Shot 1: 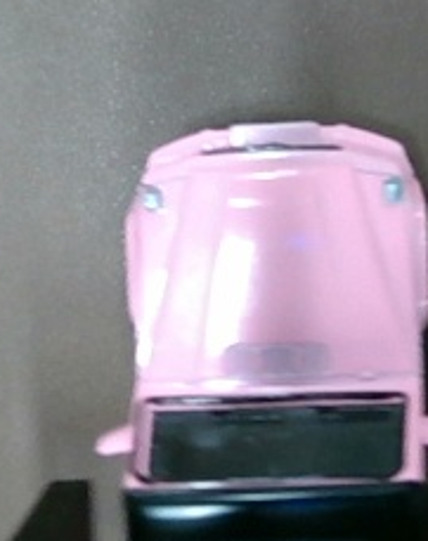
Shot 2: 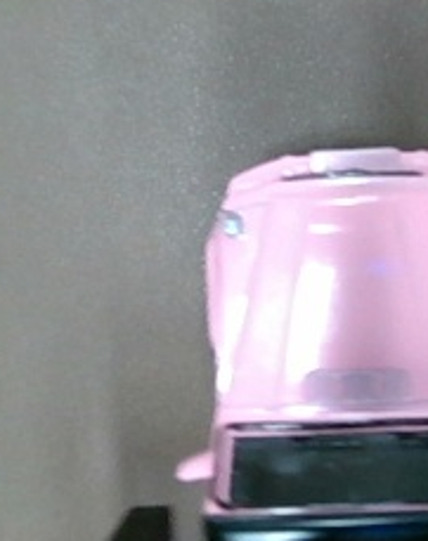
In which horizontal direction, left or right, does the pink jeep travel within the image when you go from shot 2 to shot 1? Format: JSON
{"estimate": "left"}

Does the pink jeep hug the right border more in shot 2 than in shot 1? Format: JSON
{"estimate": "yes"}

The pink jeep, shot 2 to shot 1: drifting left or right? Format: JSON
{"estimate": "left"}

